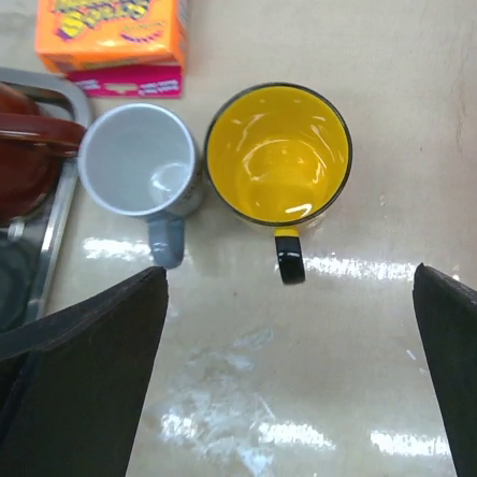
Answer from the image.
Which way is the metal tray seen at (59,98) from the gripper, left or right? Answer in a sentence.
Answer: That's left.
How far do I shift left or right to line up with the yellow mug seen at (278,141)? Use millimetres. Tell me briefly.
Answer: Close to 10 millimeters to the left.
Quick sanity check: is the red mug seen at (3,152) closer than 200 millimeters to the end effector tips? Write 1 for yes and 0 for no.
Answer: 0
